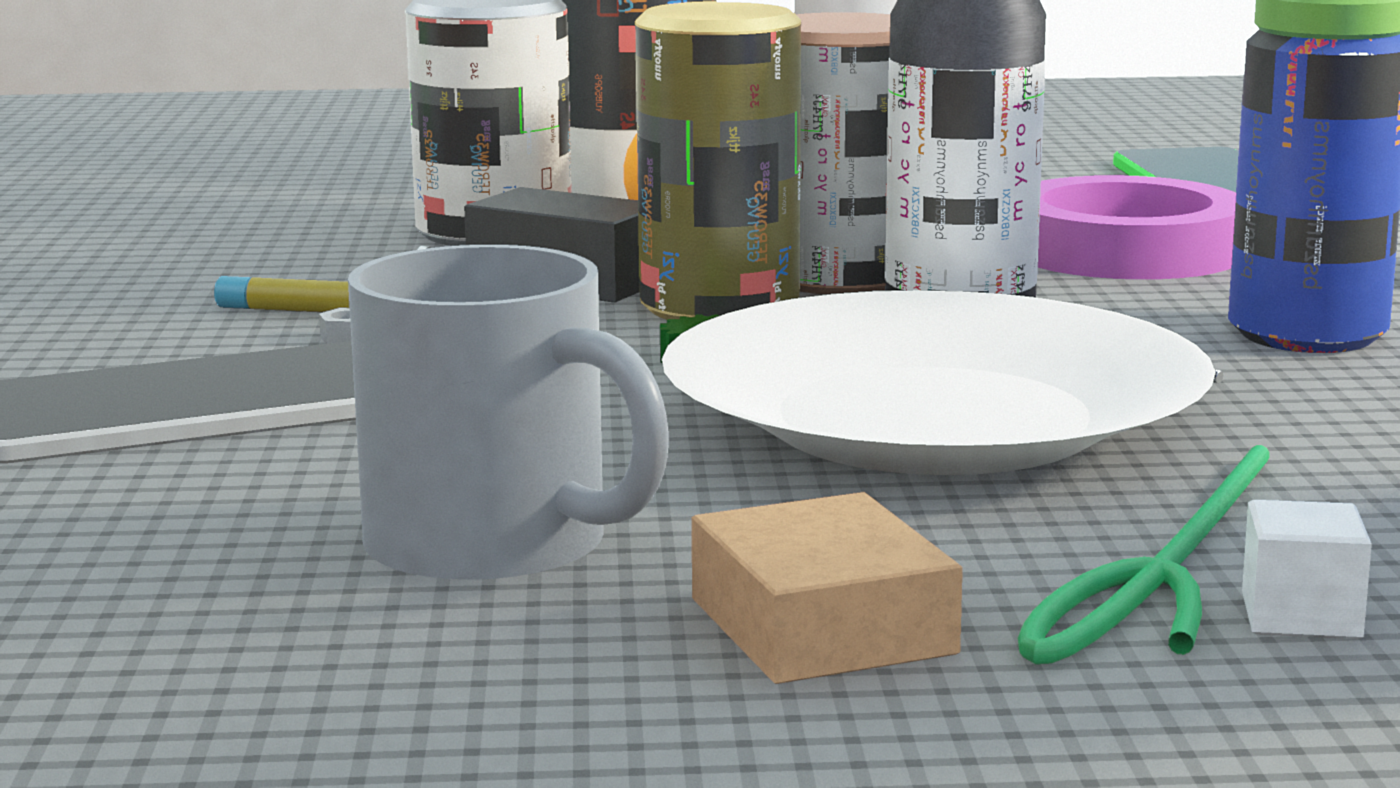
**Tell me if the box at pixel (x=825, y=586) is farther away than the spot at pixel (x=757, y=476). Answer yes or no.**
No.

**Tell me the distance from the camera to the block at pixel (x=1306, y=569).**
58.1 centimetres.

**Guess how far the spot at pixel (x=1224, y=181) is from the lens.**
111.3 centimetres.

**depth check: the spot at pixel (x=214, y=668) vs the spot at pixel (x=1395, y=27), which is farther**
The spot at pixel (x=1395, y=27).

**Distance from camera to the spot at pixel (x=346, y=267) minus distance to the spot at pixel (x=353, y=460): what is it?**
25.6 centimetres.

